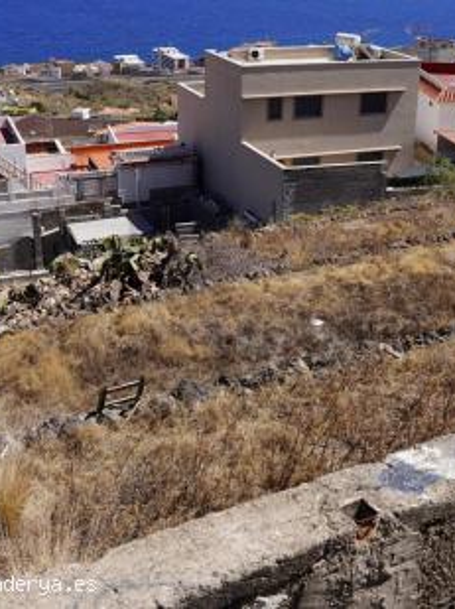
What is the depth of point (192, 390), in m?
7.346
